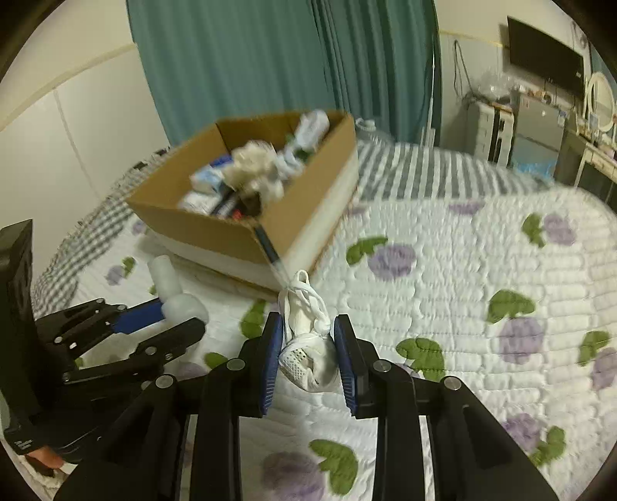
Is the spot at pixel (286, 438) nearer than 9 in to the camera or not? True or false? true
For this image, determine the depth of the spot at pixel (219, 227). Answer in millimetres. around 153 mm
